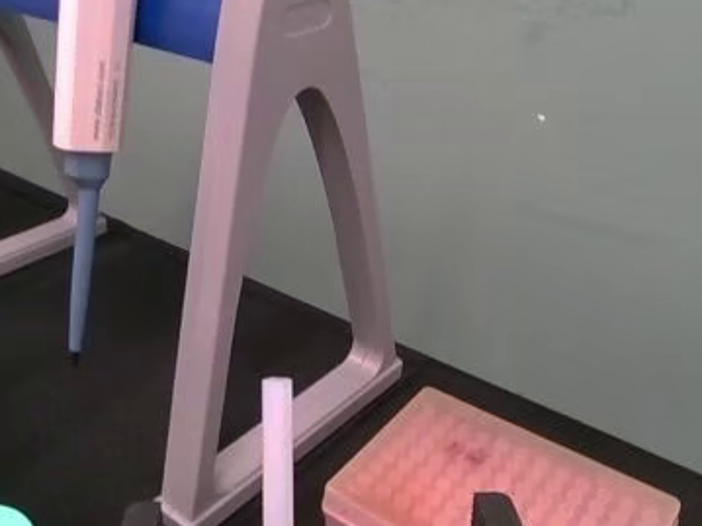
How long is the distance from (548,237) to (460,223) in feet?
0.282

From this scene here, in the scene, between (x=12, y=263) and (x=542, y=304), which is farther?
(x=542, y=304)

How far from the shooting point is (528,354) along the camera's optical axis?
30.26 inches

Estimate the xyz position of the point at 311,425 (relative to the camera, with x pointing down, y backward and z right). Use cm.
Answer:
(8.3, -39.5, -2.1)

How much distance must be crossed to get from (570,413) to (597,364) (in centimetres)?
6.6

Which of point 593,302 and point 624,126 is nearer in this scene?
point 624,126

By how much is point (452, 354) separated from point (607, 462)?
0.428 metres

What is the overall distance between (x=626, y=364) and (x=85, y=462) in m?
0.504

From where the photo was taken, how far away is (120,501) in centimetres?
36.2

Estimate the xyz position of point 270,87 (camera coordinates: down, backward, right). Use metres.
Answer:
(-0.066, -0.288, -0.031)

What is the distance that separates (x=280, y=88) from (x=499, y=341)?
0.538 m

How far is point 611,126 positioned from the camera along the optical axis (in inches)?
24.83

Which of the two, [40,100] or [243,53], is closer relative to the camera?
[243,53]

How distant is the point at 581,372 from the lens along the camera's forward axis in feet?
2.441

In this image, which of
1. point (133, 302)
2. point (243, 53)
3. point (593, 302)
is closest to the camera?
point (243, 53)

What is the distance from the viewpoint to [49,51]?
1.006 metres

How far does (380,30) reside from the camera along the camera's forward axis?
710 millimetres

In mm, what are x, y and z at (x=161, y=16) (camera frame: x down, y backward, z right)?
(-102, -310, -78)

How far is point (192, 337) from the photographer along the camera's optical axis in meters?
0.315

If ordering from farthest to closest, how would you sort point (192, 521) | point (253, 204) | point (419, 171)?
point (419, 171), point (192, 521), point (253, 204)

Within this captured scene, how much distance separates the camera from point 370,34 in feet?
2.351

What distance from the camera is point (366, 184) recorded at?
366 mm

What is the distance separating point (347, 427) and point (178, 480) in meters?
0.107
